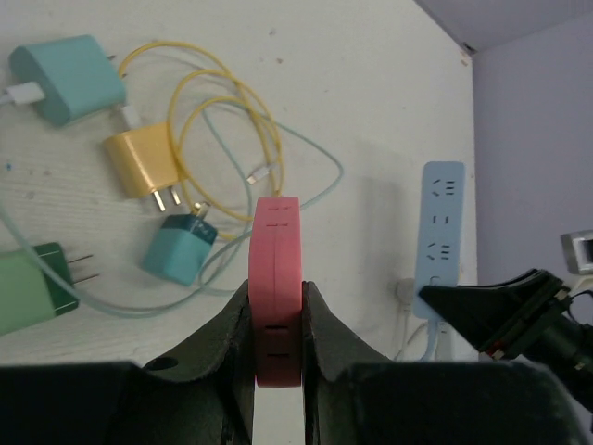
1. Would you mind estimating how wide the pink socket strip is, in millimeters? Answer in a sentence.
The pink socket strip has a width of 17 millimeters.
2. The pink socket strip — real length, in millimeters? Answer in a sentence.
Based on the photo, the length of the pink socket strip is estimated at 69 millimeters.
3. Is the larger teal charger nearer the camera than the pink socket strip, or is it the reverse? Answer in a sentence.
Of the two, the larger teal charger and the pink socket strip, the one nearest the camera is the pink socket strip.
